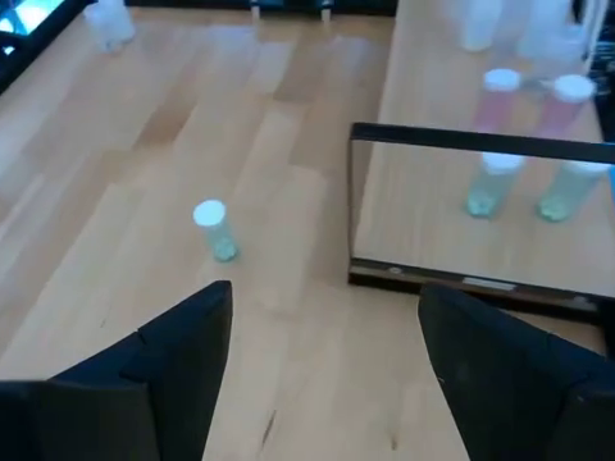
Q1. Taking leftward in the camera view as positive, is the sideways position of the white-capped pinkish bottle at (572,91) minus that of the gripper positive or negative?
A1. negative

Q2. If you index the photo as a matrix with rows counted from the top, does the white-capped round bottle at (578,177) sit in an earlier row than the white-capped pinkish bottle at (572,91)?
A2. no

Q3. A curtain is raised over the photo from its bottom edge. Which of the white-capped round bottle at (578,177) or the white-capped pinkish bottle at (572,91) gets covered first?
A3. the white-capped round bottle

